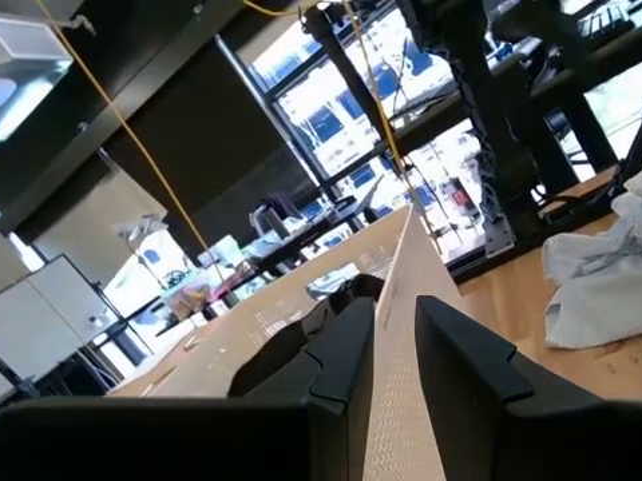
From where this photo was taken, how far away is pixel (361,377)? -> 6.8 centimeters
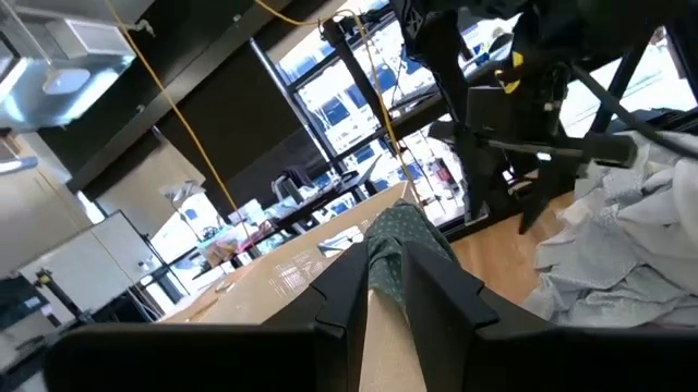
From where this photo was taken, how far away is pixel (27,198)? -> 337.3 centimeters
